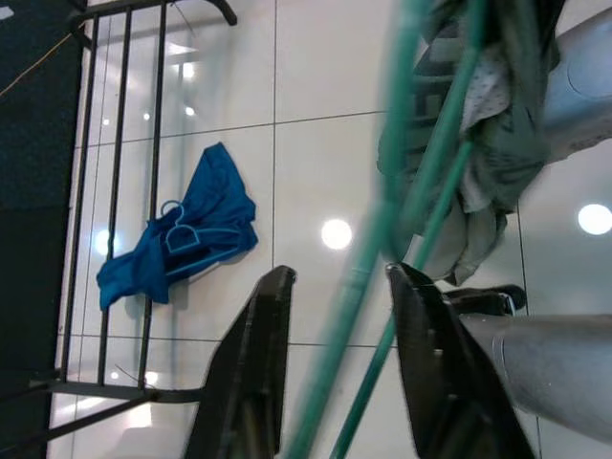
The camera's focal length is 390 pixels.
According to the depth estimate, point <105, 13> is 1073 mm from the camera.
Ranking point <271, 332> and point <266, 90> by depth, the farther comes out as point <266, 90>.
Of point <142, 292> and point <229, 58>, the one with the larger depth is point <229, 58>.
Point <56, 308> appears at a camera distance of 1107 mm.
